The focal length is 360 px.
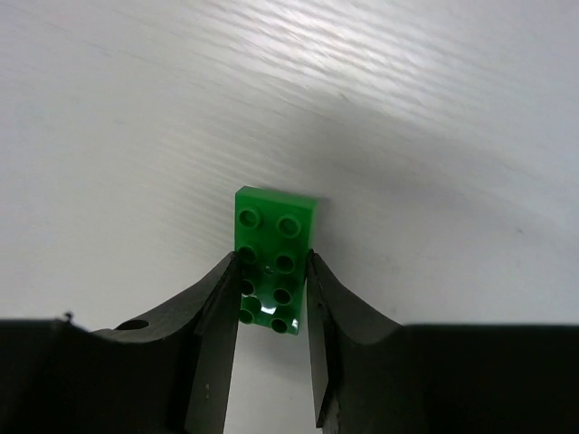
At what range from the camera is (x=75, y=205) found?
0.612 ft

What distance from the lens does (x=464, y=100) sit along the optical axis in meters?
0.147

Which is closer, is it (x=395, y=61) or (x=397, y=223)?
(x=395, y=61)

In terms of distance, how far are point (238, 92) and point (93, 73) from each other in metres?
0.070

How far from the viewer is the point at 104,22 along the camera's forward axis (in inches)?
6.17

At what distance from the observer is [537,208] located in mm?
156

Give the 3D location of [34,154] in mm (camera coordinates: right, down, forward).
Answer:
(-132, -35, 181)

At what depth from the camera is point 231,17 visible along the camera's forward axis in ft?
0.490

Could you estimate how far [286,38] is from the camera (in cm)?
14.9

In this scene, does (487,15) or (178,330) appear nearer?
(178,330)

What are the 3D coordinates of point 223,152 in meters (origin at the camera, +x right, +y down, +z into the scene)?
(-0.032, -0.033, 0.168)

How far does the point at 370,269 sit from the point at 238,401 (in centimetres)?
11.7

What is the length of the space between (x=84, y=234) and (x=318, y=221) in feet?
0.418

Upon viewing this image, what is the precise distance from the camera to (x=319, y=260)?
13.4 centimetres

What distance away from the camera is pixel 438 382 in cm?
3.1

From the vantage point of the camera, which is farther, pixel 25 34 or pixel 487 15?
pixel 25 34

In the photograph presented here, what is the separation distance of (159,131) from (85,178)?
0.050 metres

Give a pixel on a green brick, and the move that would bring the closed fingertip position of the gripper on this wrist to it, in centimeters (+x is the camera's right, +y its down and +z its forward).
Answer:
[276, 217], offset (0.1, -1.8, -0.9)
